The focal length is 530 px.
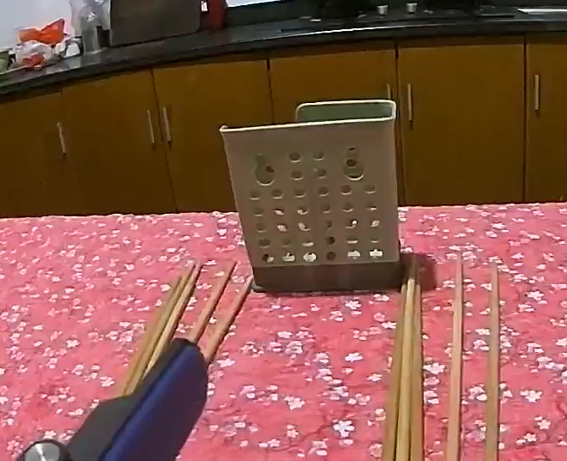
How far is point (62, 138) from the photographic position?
68.35 inches

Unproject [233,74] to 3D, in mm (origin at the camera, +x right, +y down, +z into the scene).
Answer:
(-162, -458, 1532)

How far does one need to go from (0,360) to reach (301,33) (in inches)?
51.66

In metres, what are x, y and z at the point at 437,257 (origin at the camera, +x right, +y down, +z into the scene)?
(0.138, 0.025, 0.459)

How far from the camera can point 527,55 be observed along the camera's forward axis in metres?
1.34

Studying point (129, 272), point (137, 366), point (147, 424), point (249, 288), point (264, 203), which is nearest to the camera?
point (147, 424)

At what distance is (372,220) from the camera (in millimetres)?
409

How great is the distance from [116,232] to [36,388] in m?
0.28

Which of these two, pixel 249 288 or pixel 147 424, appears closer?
pixel 147 424

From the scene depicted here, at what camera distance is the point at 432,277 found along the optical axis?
43.1cm

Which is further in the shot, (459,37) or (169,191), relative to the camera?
(169,191)

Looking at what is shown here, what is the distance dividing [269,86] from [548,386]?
4.474 ft

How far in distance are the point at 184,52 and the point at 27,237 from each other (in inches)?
41.15

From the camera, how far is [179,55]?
60.66 inches

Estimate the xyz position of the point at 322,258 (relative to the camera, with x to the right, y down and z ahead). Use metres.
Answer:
(0.032, 0.023, 0.428)

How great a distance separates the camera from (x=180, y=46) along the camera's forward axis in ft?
5.42

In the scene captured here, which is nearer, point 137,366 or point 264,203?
point 137,366

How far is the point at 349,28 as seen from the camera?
4.682ft

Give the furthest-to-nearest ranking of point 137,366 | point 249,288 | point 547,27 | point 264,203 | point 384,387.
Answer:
point 547,27, point 249,288, point 264,203, point 137,366, point 384,387

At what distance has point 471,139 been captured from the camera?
1.48m

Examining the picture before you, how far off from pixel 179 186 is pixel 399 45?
82.5 cm

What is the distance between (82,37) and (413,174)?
152.3 cm

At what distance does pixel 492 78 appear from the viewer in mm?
1389
